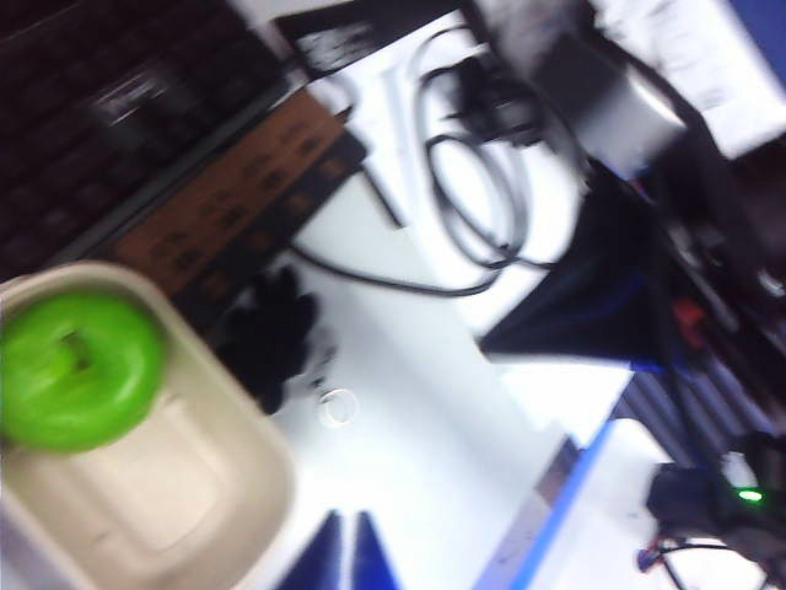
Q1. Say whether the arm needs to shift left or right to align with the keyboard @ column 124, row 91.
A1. Should be left.

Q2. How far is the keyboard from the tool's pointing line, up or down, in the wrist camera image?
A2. Target offset 0.023 m up.

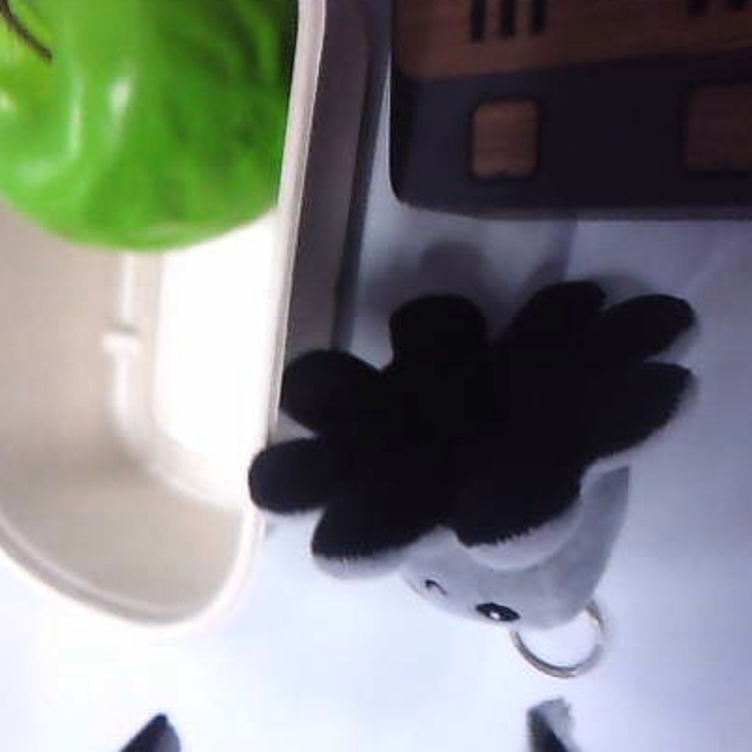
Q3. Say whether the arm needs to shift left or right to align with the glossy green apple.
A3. Should be left.

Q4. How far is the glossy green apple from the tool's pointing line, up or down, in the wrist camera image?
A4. Target offset 0.049 m up.

